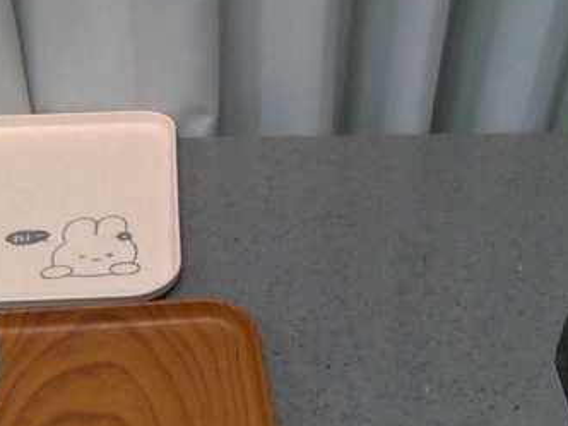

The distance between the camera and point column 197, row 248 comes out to 50.0 cm.
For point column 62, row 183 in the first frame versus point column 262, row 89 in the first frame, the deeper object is point column 262, row 89 in the first frame.
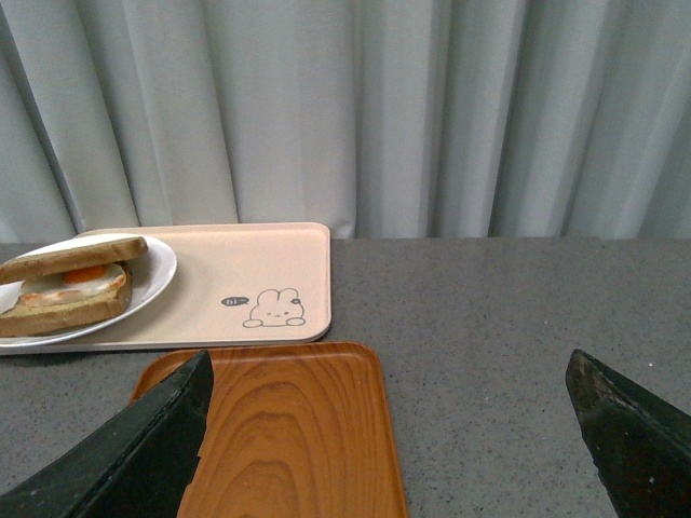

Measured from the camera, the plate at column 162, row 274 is 53.0 cm away.
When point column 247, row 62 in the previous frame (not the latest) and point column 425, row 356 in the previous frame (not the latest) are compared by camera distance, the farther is point column 247, row 62 in the previous frame (not the latest).
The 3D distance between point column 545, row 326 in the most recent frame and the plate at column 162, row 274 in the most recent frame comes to 45.4 cm.
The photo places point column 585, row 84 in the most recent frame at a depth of 55.5 cm.
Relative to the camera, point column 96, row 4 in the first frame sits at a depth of 57.7 cm.
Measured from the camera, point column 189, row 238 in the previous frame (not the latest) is 50.9 cm away.
